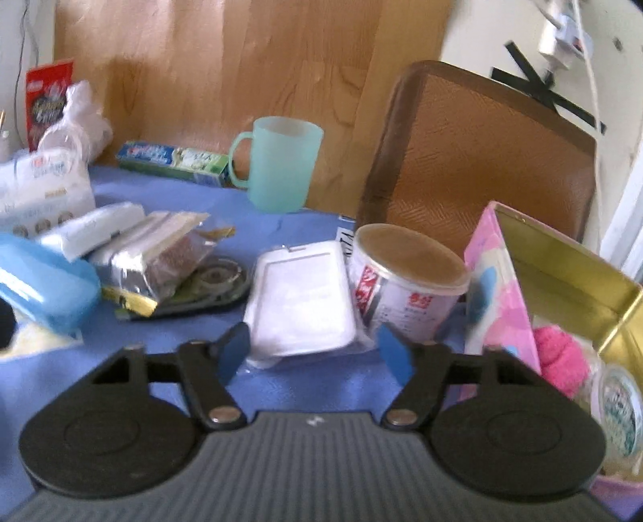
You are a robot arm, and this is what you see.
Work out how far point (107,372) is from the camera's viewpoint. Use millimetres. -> The depth is 65 millimetres.
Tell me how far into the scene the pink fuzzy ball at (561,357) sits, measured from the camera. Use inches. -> The camera is 4.6 inches from the pink fuzzy ball at (561,357).
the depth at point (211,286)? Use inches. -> Roughly 7.3 inches from the viewpoint.
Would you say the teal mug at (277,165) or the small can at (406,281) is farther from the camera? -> Farther: the teal mug
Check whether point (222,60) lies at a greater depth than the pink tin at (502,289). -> Yes.
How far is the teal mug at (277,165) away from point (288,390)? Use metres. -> Roughly 0.238 metres in a straight line.
